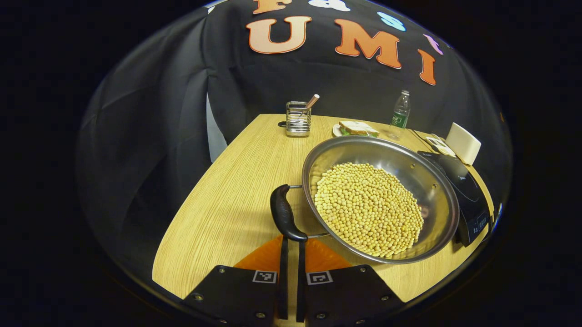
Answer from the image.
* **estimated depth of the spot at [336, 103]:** 62.8 cm
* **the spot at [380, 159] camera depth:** 28.9 cm
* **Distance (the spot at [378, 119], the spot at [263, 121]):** 60.2 cm
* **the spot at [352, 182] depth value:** 25.3 cm
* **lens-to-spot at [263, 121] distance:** 55.9 cm
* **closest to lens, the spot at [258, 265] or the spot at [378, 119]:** the spot at [258, 265]
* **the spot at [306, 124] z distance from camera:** 40.5 cm
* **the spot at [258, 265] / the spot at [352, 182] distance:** 22.5 cm
